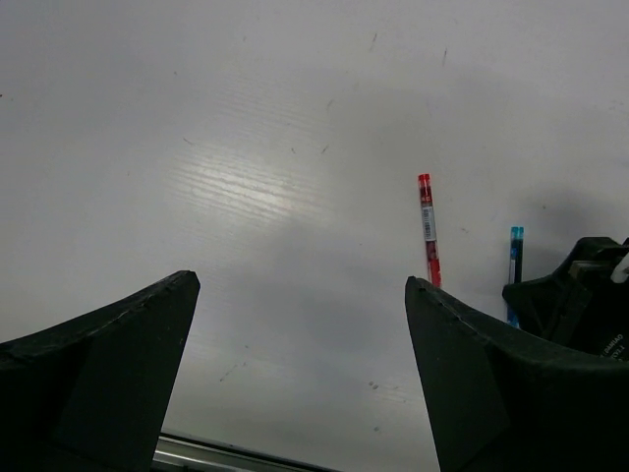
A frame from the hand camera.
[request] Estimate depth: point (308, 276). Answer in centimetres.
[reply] Roughly 33.3 centimetres.
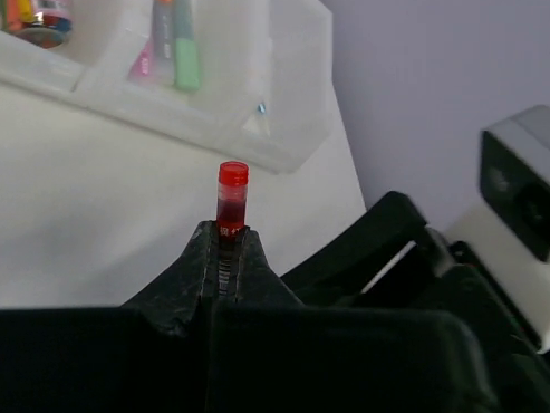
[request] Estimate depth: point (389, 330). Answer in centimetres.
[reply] Roughly 3.4 centimetres.
